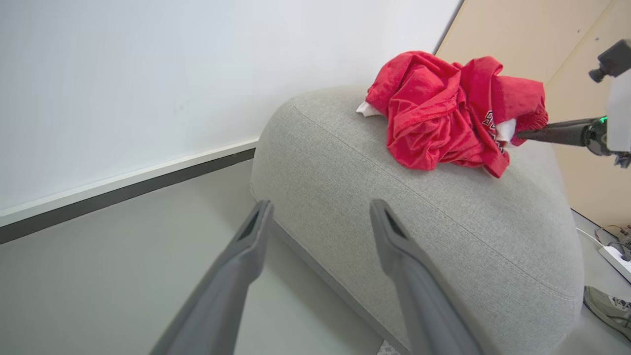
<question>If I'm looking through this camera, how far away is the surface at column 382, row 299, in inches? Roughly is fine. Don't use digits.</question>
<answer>Fourteen inches.</answer>
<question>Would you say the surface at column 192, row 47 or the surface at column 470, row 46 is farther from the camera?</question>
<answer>The surface at column 470, row 46.</answer>
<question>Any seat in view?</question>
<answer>Yes.</answer>
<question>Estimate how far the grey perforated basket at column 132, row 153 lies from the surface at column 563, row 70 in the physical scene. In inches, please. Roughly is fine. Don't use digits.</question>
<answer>No grey perforated basket visible.</answer>
